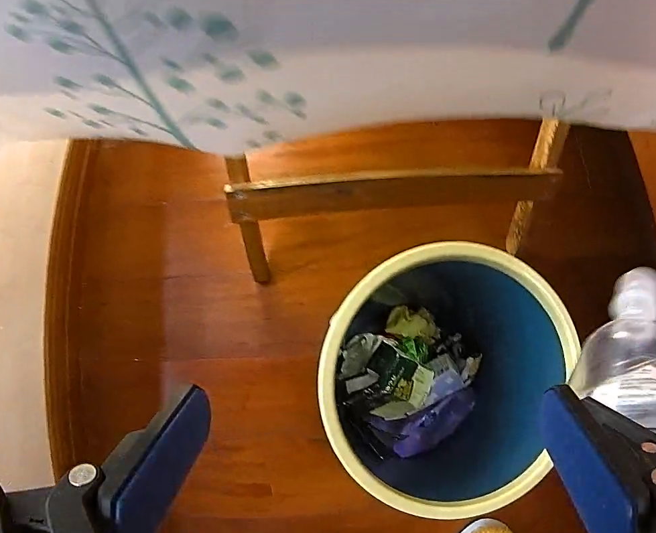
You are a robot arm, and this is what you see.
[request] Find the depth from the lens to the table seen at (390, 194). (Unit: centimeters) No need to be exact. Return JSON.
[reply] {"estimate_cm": 45}
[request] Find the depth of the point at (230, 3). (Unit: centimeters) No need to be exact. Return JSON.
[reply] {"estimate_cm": 7}
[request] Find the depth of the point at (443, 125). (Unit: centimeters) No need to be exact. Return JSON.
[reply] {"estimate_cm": 65}
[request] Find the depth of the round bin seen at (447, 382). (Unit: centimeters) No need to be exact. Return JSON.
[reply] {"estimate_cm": 47}
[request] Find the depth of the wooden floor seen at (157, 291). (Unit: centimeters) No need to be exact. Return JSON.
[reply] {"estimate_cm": 59}
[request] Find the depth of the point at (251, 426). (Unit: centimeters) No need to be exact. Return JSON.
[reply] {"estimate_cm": 55}
